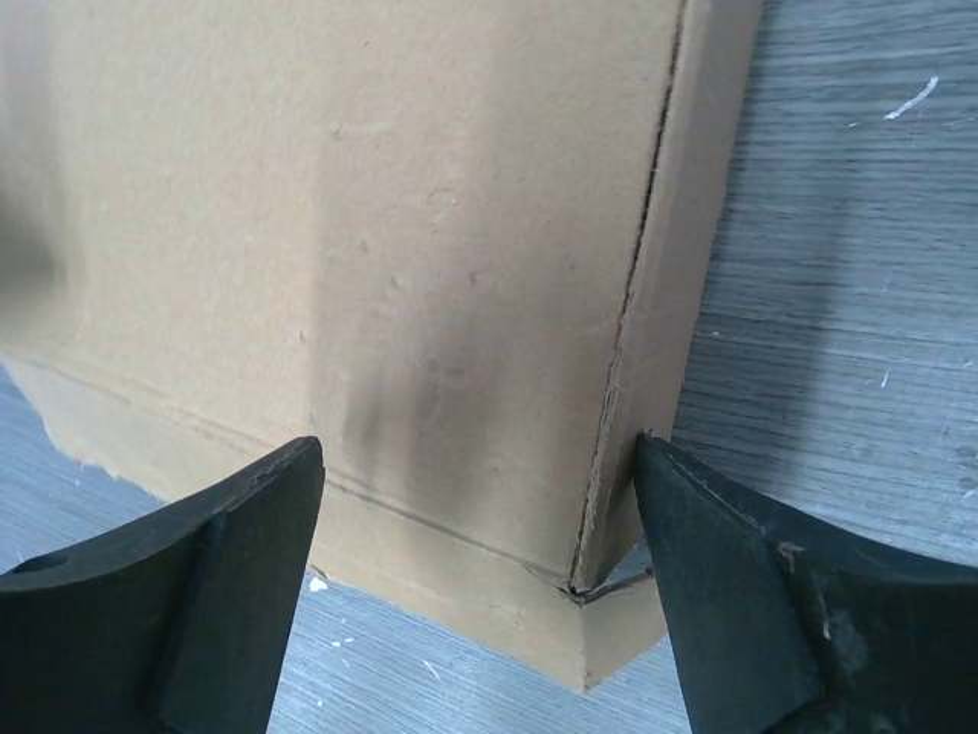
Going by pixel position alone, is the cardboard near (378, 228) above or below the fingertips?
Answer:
above
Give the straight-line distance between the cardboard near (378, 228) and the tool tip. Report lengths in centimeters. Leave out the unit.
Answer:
5.8
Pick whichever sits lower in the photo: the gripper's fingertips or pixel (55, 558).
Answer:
pixel (55, 558)
